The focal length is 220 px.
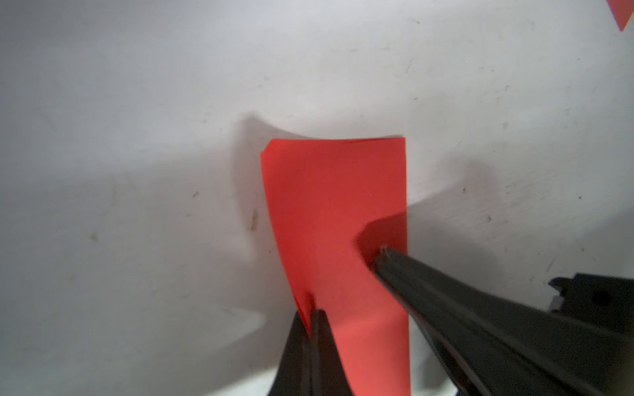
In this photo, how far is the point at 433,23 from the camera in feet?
0.320

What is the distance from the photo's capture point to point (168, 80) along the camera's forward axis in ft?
0.238

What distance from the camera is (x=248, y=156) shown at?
82 millimetres

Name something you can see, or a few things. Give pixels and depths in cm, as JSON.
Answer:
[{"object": "folded red paper", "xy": [336, 206], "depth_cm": 9.4}]

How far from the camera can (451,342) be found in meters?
0.074

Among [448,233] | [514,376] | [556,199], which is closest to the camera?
[514,376]

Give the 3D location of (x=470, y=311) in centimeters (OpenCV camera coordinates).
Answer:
(5.2, 3.7, 7.4)

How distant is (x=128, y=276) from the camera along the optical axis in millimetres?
76

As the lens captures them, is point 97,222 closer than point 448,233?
Yes

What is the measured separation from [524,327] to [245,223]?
0.097m

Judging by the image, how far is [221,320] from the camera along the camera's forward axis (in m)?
0.088

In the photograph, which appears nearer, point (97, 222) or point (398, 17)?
point (97, 222)

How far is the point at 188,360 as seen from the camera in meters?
0.086

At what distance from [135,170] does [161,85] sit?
0.028 m

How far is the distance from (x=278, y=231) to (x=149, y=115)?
5.7cm

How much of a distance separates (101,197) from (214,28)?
0.208ft

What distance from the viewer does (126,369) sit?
8.0 cm

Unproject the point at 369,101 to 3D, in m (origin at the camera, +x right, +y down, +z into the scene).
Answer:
(0.024, -0.036, 0.093)
